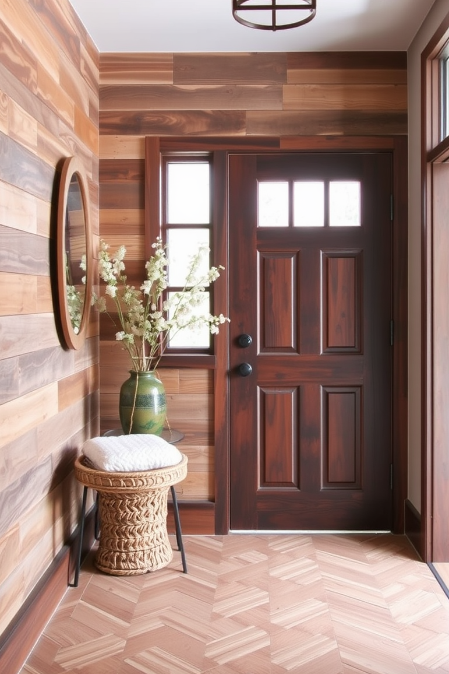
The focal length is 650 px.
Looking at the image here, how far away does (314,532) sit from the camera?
3.51 meters

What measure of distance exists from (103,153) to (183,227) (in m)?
0.59

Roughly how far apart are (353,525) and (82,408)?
1585 mm

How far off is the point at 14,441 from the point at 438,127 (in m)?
2.33

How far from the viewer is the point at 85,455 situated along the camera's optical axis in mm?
2897

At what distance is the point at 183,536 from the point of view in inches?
137

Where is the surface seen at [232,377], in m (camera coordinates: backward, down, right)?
(-3.52, 0.22, 0.05)

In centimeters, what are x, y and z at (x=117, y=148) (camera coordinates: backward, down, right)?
(-354, -102, -58)

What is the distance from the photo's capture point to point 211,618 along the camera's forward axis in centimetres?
253

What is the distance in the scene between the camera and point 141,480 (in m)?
2.74

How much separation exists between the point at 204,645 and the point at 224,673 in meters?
0.20

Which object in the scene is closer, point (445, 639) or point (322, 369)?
point (445, 639)

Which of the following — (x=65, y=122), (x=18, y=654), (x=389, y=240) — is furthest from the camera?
(x=389, y=240)

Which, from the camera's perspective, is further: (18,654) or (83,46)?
(83,46)

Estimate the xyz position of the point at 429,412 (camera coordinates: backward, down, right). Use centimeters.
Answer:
(-302, 36, 97)

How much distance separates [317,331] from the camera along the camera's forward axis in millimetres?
3482

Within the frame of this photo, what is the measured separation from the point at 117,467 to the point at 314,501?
126 cm

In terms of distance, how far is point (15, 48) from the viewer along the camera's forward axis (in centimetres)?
222

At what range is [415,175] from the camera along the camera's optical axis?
329 cm

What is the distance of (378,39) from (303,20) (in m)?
1.38

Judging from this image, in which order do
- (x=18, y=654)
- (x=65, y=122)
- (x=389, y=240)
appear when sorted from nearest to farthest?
(x=18, y=654) < (x=65, y=122) < (x=389, y=240)

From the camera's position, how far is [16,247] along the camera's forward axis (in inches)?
87.8
